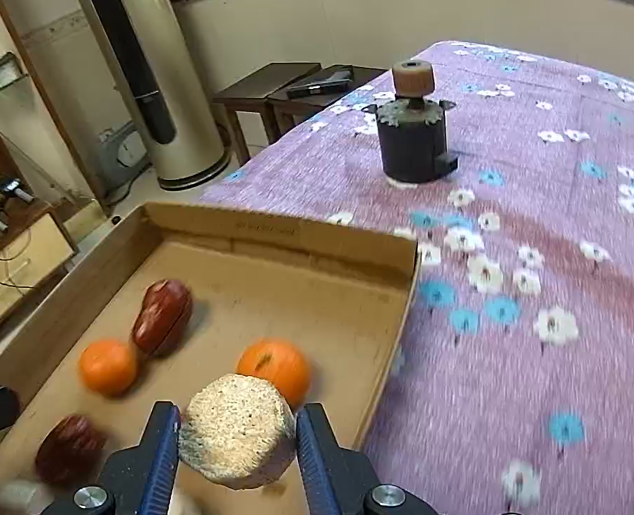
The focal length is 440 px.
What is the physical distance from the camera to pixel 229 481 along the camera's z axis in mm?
104

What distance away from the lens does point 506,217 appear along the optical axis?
29.2 centimetres

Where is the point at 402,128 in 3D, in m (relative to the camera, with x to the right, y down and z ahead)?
(0.069, -0.099, 0.324)

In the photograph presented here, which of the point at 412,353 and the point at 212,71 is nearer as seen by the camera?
the point at 412,353

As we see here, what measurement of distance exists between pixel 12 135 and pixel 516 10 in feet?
6.513

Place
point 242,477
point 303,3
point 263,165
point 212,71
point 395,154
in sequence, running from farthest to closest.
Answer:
point 212,71 > point 303,3 > point 263,165 > point 395,154 > point 242,477

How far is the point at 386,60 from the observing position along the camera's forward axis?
139.6cm

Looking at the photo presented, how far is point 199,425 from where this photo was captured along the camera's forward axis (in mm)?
111

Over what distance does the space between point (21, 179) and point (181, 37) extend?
0.960 metres

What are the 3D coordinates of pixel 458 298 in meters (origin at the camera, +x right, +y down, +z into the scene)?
(0.086, 0.023, 0.252)

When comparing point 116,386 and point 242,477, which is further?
point 116,386

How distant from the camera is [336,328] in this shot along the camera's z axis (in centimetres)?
24.5

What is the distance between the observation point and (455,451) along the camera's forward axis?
183 millimetres

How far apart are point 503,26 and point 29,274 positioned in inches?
73.48

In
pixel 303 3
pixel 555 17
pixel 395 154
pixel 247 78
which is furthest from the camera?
pixel 247 78

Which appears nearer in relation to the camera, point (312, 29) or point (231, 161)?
point (312, 29)

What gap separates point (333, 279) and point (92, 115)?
2.033 m

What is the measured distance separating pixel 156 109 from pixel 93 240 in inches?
26.23

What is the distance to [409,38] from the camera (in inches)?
50.68

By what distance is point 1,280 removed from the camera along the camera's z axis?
4.383ft

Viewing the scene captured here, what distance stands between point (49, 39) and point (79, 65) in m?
0.210

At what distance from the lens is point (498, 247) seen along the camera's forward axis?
0.274 metres

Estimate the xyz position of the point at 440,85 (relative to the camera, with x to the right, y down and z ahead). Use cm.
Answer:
(15.8, -21.1, 49.5)
